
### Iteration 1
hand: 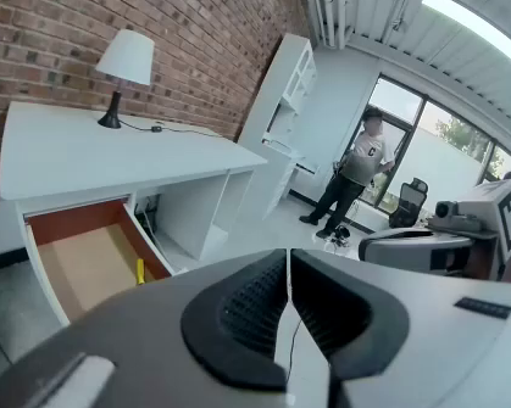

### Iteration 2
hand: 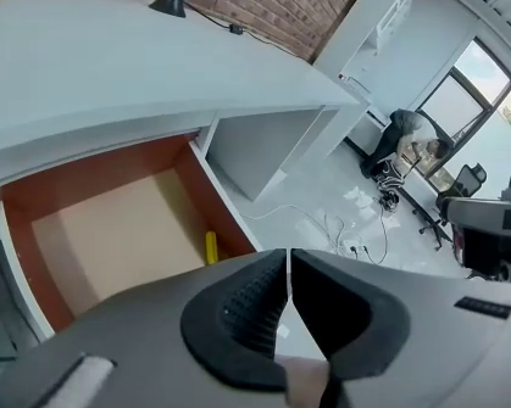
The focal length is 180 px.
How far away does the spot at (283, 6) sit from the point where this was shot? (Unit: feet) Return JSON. {"answer_ft": 2.0}
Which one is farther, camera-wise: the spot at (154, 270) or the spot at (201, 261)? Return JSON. {"answer": "spot at (201, 261)"}
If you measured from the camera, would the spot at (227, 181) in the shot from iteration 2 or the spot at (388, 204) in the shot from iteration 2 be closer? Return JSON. {"answer": "spot at (227, 181) in the shot from iteration 2"}
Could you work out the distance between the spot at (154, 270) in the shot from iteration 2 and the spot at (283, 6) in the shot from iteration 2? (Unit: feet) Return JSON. {"answer_ft": 3.9}
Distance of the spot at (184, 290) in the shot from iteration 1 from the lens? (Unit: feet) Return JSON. {"answer_ft": 0.2}
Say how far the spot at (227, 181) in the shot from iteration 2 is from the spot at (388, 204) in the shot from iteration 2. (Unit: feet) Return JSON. {"answer_ft": 5.8}
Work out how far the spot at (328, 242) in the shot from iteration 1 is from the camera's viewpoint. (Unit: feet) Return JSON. {"answer_ft": 6.8}
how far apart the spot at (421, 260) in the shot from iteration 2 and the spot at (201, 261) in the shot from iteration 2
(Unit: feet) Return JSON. {"answer_ft": 7.5}
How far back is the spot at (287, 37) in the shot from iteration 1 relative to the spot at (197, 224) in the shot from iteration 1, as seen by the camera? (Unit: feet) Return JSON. {"answer_ft": 0.6}
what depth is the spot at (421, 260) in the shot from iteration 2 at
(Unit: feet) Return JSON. {"answer_ft": 5.1}
